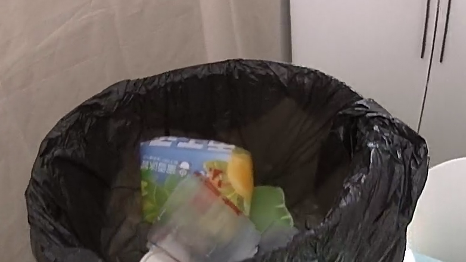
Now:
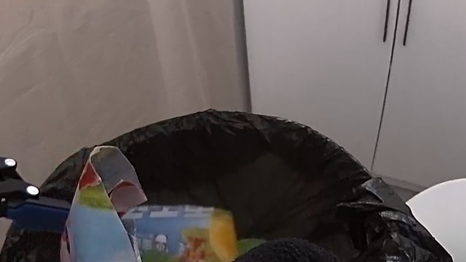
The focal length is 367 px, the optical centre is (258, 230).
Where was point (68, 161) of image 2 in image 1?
[109, 88]
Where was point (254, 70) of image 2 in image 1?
hidden
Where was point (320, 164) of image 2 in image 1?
[326, 99]
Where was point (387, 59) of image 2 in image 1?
[424, 75]
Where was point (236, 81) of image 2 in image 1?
hidden
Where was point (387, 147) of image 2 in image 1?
hidden
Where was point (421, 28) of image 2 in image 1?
[457, 45]
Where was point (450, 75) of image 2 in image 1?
out of view
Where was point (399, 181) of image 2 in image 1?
hidden
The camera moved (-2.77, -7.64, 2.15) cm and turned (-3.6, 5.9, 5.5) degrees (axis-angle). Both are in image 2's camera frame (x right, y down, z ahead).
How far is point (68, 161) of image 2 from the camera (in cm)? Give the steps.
Match in image 1: (109, 88)
Lens distortion: too large to triangulate
Depth ≈ 23.8 cm
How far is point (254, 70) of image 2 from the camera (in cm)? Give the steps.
Match in image 1: hidden, so can't triangulate
Depth ≈ 124.6 cm
